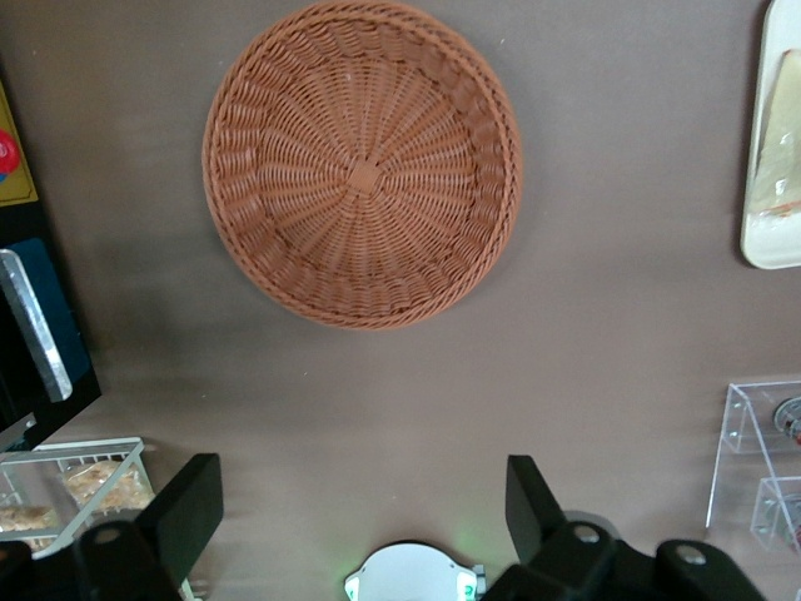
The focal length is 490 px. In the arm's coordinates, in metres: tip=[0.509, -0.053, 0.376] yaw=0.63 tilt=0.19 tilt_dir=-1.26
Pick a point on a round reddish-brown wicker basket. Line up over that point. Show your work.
Round reddish-brown wicker basket: at (363, 164)
Spot straight below the gripper: (410, 239)
Gap right in the picture ≈ -0.045 m
Gap up in the picture ≈ 0.075 m
Picture right, in the arm's axes = (cos(yaw), sin(yaw)) = (cos(0.63), sin(0.63)) = (0.808, 0.589)
Picture up, in the arm's axes = (-sin(yaw), cos(yaw)) = (-0.589, 0.808)
Move = gap right × picture right + gap up × picture up = -0.045 × (0.808, 0.589) + 0.075 × (-0.589, 0.808) = (-0.081, 0.034) m
Target = tip + move = (0.509, -0.053) + (-0.081, 0.034) = (0.428, -0.019) m
Distance to move = √((-0.081)² + 0.034²) = 0.088 m
Lined up to begin with (within 0.02 m)? 0.088 ≥ 0.02, so no
